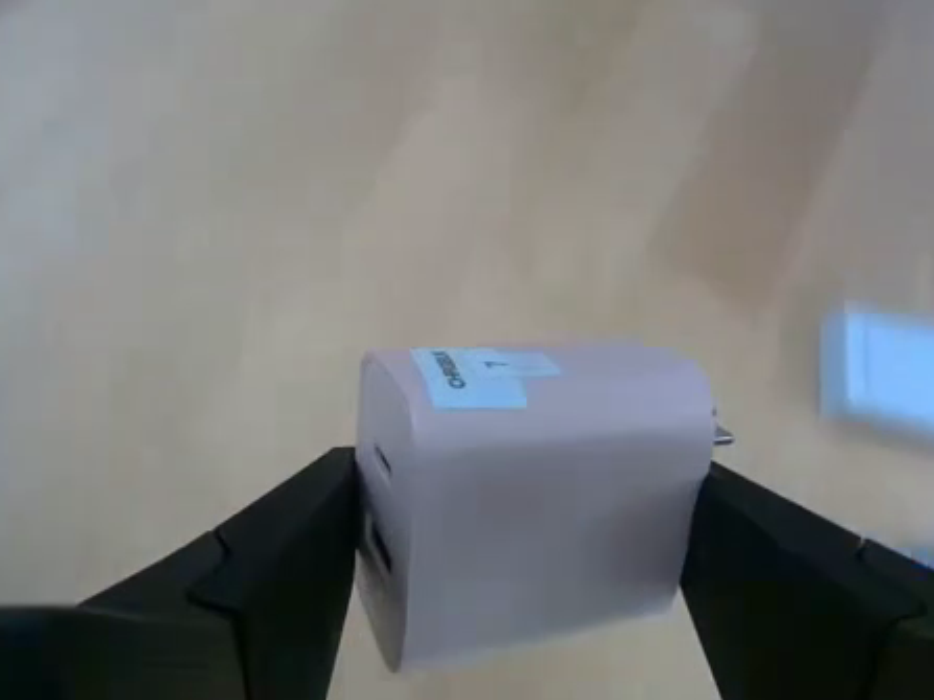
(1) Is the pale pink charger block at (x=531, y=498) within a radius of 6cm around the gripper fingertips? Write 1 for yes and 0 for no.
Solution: 1
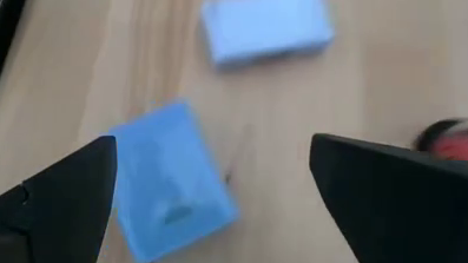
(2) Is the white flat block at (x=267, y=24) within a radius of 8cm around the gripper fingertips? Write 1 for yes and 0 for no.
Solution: 0
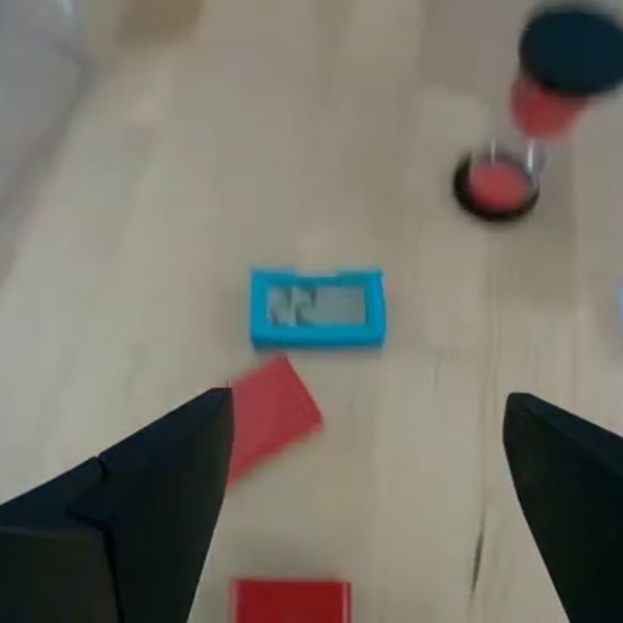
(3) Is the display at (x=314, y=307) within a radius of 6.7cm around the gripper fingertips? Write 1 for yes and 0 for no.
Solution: 0
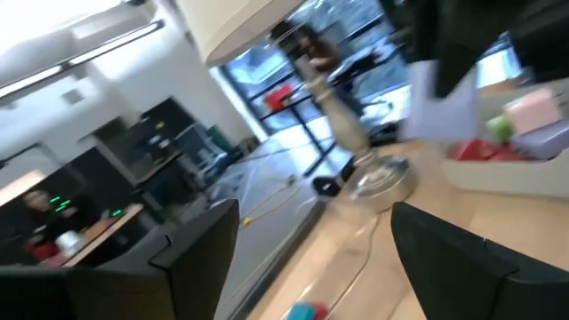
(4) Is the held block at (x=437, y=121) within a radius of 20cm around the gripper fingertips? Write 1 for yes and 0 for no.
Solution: 1
